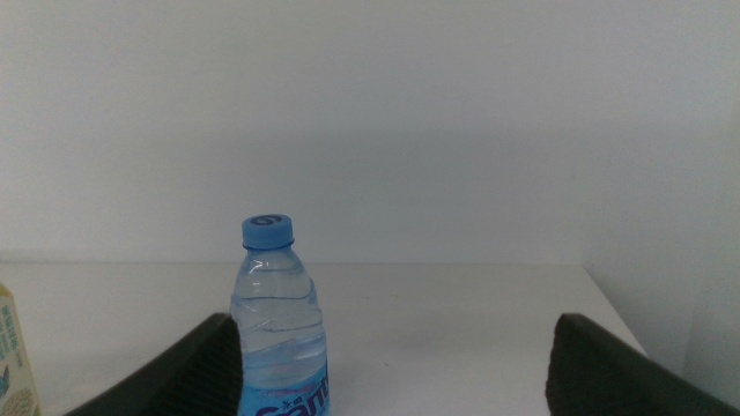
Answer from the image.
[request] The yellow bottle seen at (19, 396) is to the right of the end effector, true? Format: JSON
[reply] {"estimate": false}
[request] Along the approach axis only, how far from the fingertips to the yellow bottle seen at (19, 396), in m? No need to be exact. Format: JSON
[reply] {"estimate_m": 0.18}
